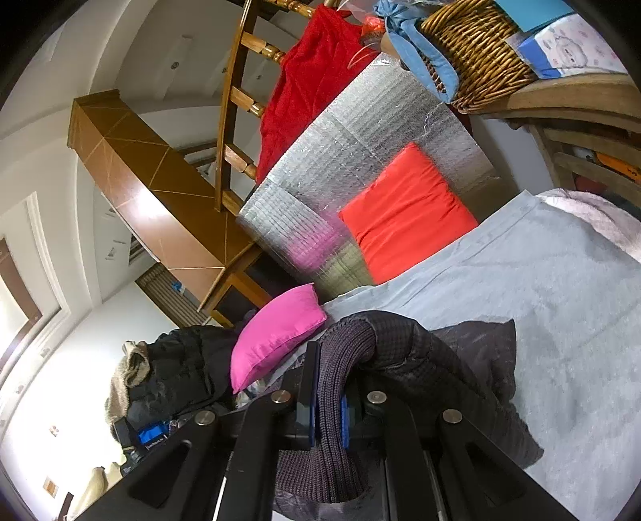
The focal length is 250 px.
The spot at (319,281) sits 1.220 metres from the camera.
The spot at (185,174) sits 1.112 metres from the camera.
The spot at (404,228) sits 0.739 metres from the camera.
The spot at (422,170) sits 0.699 metres from the camera.
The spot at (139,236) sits 1.103 metres from the camera.
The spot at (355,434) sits 0.068 metres from the camera.
